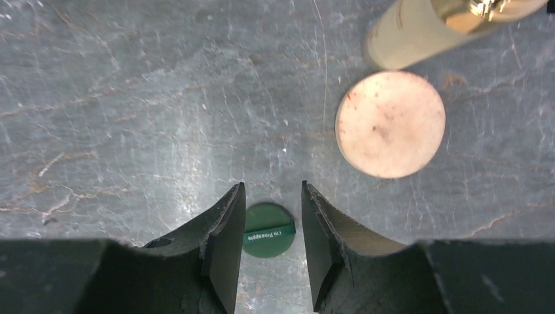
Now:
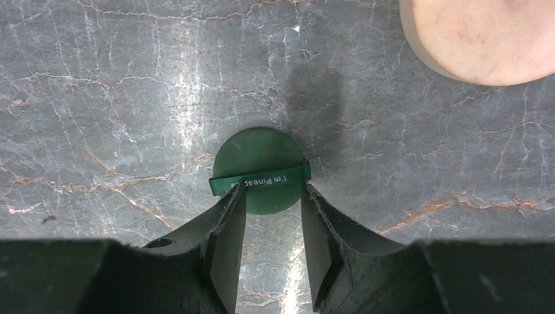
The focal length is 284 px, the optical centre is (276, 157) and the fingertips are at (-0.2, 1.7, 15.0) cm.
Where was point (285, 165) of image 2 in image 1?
[280, 224]
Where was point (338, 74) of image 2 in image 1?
[308, 173]
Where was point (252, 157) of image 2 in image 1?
[261, 221]
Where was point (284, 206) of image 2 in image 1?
[280, 251]
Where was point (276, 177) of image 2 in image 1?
[275, 232]
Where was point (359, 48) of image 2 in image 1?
[318, 159]
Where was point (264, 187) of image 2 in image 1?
[267, 239]
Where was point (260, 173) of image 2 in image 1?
[266, 229]
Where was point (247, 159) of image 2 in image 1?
[258, 221]
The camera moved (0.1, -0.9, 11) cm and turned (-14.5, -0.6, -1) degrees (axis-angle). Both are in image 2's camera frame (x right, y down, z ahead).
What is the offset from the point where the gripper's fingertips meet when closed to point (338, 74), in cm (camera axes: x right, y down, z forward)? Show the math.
Match in image 1: (308, 173)
Lens distortion: small
With the camera's turn undone = (308, 173) rotated by (14.5, 0.6, 1) degrees = (312, 101)
Disparity in y = 101 - 74 = 27 px
Pixels from centre = 101 - 157 = -56 px
Depth = (focal length * move down - pixels from centre * move ahead) / disparity = (284 * (-0.9) - (-56) * 11) / 27 = (-255.6 - (-616)) / 27 = 360.4 / 27 = 13.3 cm
Right of the camera = (x - centre x) * depth / focal length = (338 - 276) * 13.3 / 284 = 2.9 cm
Down from the camera = (y - centre y) * depth / focal length = (74 - 157) * 13.3 / 284 = -3.9 cm
From the fingertips = (right, down, depth) - fingertips = (2.9, -3.9, 13.3) - (-0.2, 1.7, 15.0) = (3.1, -5.6, -1.7) cm
Between the fingers? no
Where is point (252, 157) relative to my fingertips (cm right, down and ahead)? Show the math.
Match in image 1: (261, 221)
Lens distortion: small, but the point shifts too little to triangulate reliably
Depth by eye: about 14.9 cm
Right of the camera = (x - centre x) * depth / focal length = (252 - 276) * 14.9 / 284 = -1.3 cm
Down from the camera = (y - centre y) * depth / focal length = (157 - 157) * 14.9 / 284 = 0.0 cm
From the fingertips = (right, down, depth) - fingertips = (-1.3, 0.0, 14.9) - (-0.2, 1.7, 15.0) = (-1.1, -1.7, -0.1) cm
Between the fingers? maybe
